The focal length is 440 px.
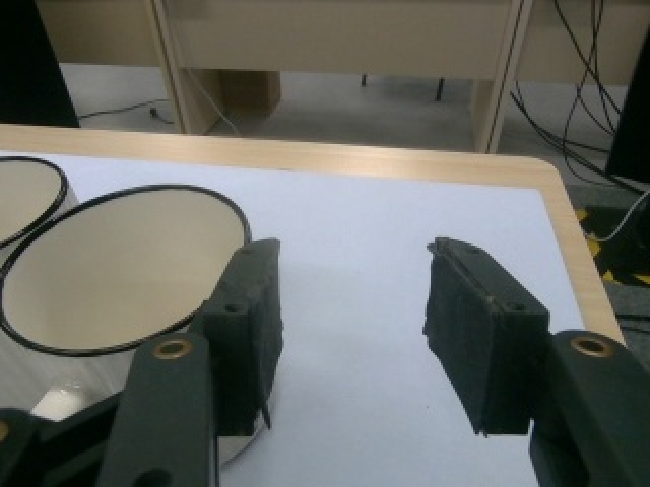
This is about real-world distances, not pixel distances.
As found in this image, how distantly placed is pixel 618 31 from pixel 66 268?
5.237ft

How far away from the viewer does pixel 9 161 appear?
0.208m

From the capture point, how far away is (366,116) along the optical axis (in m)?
2.053

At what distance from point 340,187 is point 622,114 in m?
1.210

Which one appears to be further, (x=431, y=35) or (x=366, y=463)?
(x=431, y=35)

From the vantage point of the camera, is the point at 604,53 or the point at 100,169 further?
the point at 604,53

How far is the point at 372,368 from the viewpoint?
227mm

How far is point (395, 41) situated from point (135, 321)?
4.837ft

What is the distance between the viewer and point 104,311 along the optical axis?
19.0 cm

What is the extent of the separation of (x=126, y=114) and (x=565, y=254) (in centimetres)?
225.5

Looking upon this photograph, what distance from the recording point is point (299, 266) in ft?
0.942

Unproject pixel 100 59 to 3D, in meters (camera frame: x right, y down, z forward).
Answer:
(-0.876, -0.718, 1.697)

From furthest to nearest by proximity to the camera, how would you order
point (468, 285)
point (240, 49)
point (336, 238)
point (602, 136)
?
point (602, 136) → point (240, 49) → point (336, 238) → point (468, 285)

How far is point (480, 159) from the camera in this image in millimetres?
426

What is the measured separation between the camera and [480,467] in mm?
188

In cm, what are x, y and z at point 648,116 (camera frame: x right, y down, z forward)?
(85.9, -33.7, 117.9)

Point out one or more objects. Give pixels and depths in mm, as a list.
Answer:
- white mug (116, 270): 193 mm

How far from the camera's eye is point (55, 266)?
0.559ft
